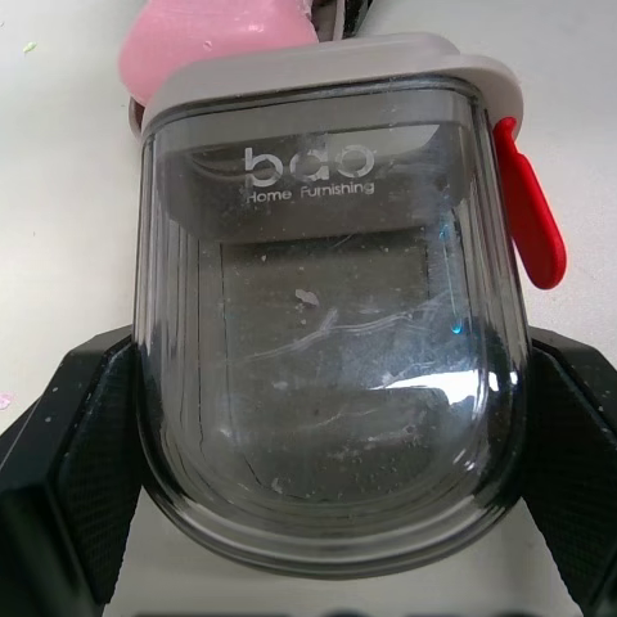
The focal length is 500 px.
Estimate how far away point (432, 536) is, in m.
0.073
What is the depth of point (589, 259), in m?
0.111
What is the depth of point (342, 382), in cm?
8.0
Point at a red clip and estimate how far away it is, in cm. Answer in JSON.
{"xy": [528, 212], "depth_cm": 9.1}
